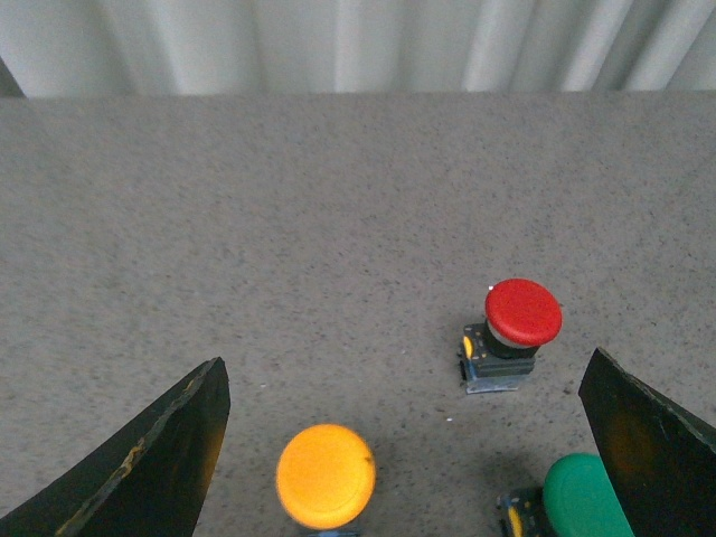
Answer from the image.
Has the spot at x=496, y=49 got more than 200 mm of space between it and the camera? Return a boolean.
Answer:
True
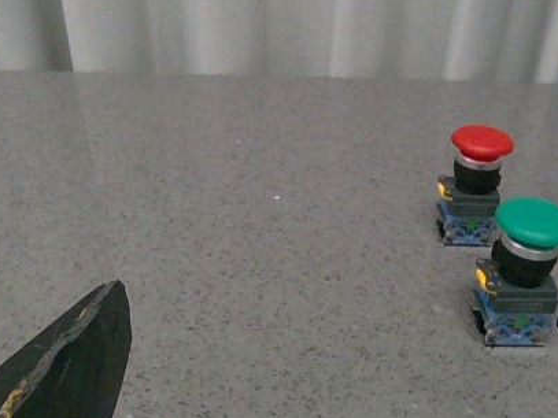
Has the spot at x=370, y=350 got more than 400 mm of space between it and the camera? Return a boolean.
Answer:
False
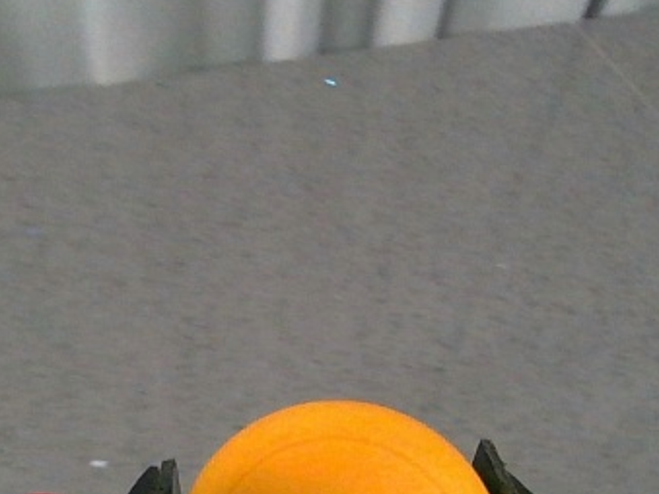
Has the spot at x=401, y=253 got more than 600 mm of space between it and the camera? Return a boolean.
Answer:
False
